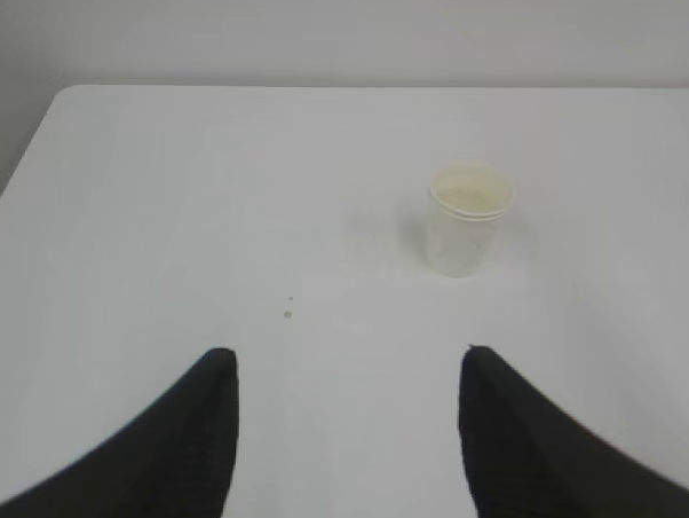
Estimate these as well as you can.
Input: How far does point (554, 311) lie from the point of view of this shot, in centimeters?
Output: ~49.5 centimeters
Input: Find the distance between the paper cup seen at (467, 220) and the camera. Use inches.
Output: ~18.3 inches
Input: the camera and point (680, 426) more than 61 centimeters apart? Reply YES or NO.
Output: NO
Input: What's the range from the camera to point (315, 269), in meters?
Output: ~0.516 meters
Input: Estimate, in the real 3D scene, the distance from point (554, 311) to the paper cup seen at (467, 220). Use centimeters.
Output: ~11.6 centimeters
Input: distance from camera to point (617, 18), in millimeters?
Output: ~730 millimeters
